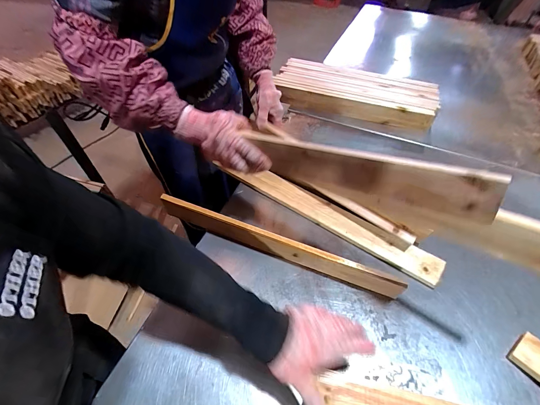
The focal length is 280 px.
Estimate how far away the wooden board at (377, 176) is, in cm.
40.4
